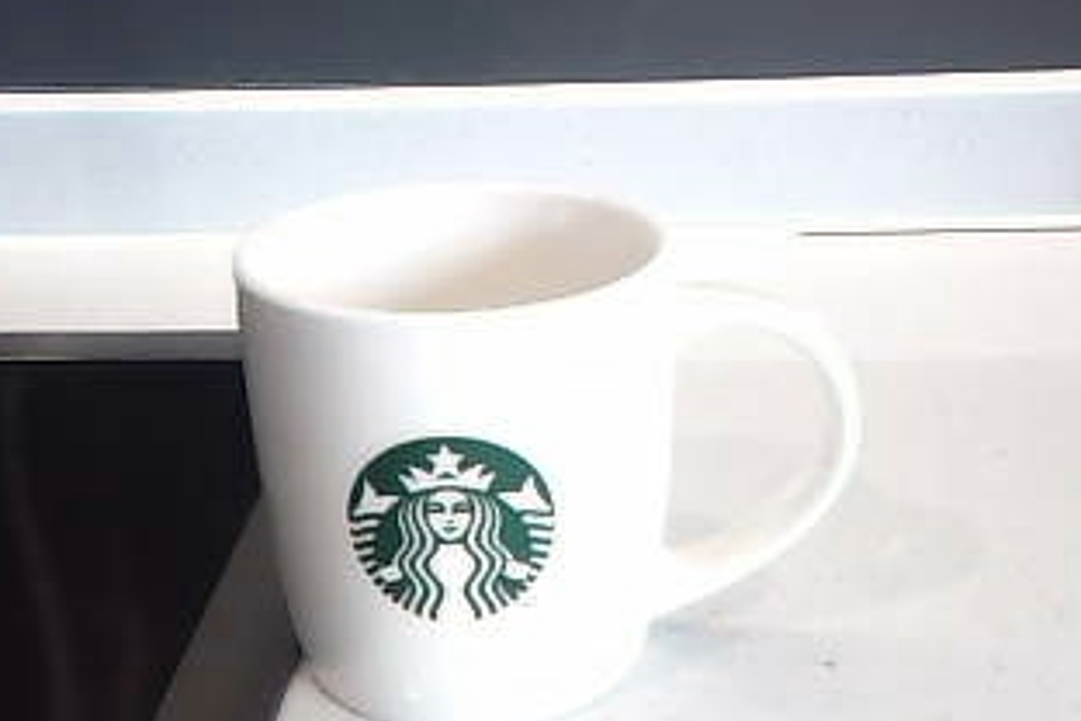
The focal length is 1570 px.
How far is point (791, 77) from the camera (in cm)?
58.8
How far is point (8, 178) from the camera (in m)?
0.610
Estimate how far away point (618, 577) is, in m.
0.313
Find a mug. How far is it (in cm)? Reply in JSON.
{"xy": [459, 348], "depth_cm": 27.6}
